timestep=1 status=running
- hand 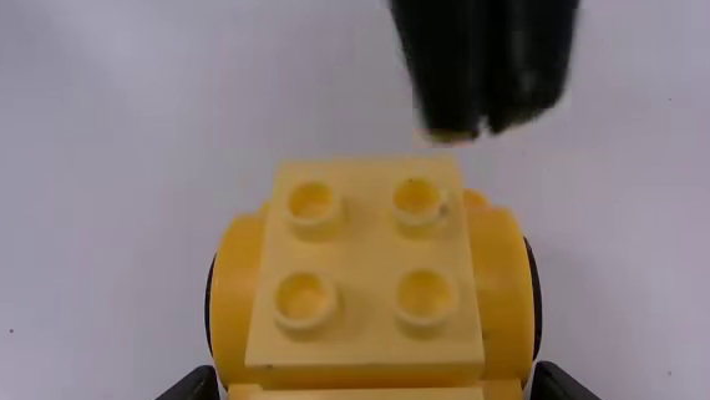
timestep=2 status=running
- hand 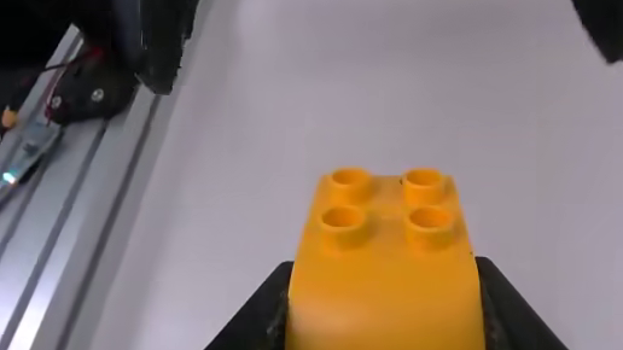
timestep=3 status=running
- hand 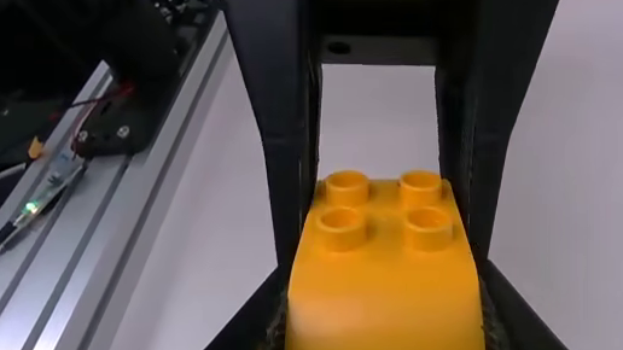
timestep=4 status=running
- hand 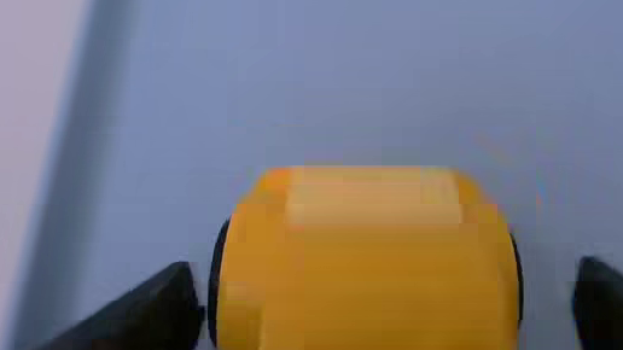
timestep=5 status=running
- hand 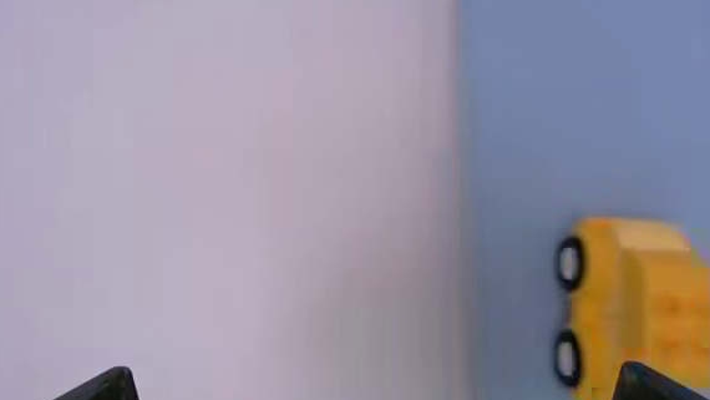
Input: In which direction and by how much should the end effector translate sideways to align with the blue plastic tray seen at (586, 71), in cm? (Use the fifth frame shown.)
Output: 11.8cm to the right or so.
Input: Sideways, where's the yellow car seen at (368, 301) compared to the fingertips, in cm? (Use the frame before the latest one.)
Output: Should be 0.3cm to the left.
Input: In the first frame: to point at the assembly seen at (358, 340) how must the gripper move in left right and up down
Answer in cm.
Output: Approximately 0.3cm to the left and 2.8cm up.
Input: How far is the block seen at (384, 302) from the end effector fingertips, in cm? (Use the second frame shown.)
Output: Looks like 2.2cm.
